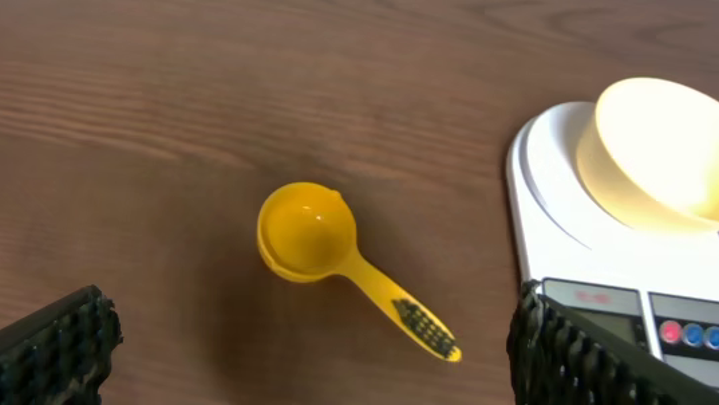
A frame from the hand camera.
What distance lies between the yellow scoop at (305,223) and the tips of the gripper? Roughly is fine.
=> It measures 205 mm.
In the approach direction, what's the distance between the fingertips and the scale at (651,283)? Roughly is fine.
=> The scale: 154 mm.
teleop check: sideways distance from claw to the scale? Roughly is fine.
=> Probably 224 mm to the right.
How much do the fingers need to go left or right to get in line with the pale-yellow bowl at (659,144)? Roughly is fine.
=> 257 mm to the right, roughly.
Given the gripper's current pointing direction, how far ahead of the fingertips is the pale-yellow bowl? Roughly is fine.
=> Still 226 mm.
